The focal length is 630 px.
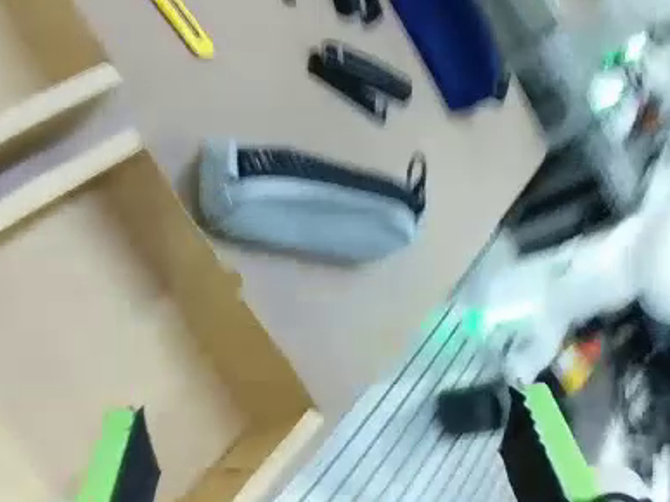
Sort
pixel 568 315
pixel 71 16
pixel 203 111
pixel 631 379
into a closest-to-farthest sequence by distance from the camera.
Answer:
1. pixel 71 16
2. pixel 203 111
3. pixel 568 315
4. pixel 631 379

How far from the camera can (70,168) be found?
35.1cm

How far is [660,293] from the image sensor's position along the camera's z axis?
80.3cm

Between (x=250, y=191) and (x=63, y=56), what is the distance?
6.96 inches

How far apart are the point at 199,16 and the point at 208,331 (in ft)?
1.032

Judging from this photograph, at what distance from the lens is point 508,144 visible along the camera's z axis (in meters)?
0.952

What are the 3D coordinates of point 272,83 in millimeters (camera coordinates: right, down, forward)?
(-62, -170, 622)

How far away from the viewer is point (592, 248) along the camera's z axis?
3.019ft

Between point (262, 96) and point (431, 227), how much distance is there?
10.46 inches

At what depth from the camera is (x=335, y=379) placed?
57.6 centimetres

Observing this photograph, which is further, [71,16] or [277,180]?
[277,180]

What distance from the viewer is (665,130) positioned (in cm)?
229.5

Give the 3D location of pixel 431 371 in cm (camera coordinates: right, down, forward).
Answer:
(14.3, 17.6, 90.4)

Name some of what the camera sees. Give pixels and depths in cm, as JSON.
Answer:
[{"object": "grey pouch", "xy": [305, 198], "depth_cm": 50.5}]

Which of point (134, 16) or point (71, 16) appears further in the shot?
point (134, 16)

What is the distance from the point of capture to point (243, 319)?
0.438 metres

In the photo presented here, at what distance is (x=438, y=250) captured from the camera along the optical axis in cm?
74.6

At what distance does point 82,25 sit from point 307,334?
12.91 inches
